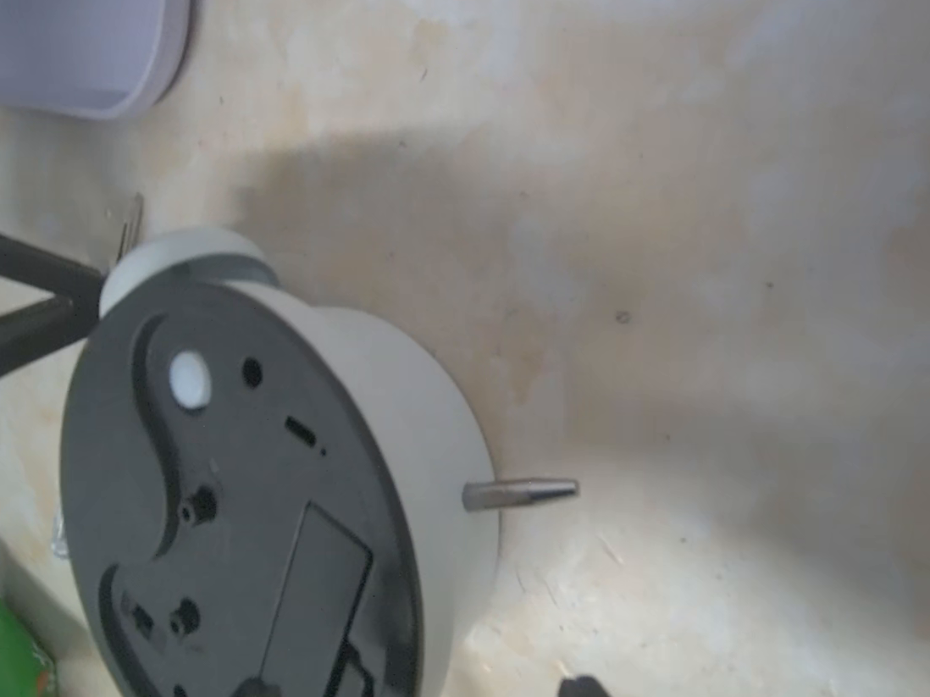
Operator: In the image from the wrist camera, what shift lines the gripper up on the lilac tray at x=33, y=8?
[A] left 6 inches and down 4 inches [B] right 6 inches and down 4 inches [C] left 6 inches and up 4 inches [D] right 6 inches and up 4 inches
Robot: C
Operator: how far ahead along the gripper direction is the lilac tray at x=33, y=8
[A] 12 inches [B] 8 inches
Robot: B
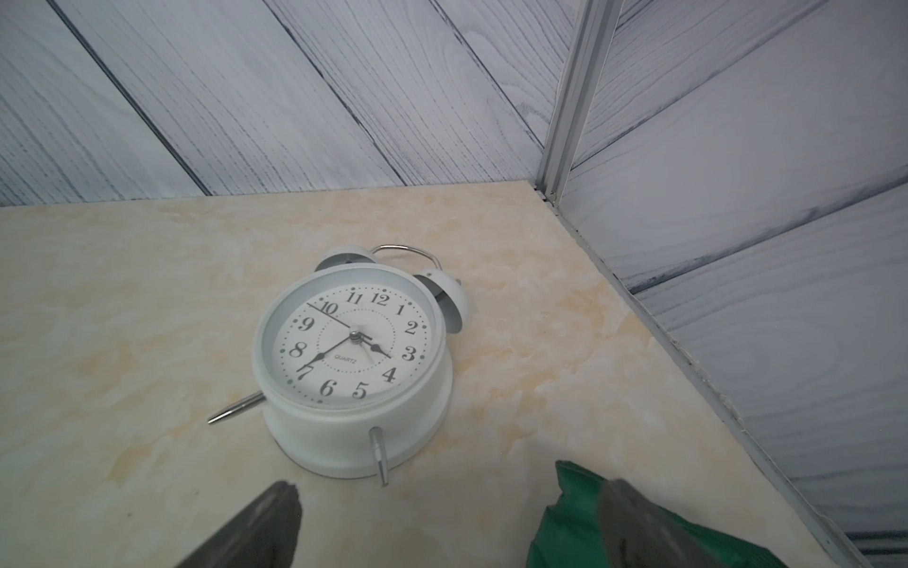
Operator: how far ahead along the gripper direction is the clock at x=351, y=358
[A] 5 inches [B] 3 inches
Robot: B
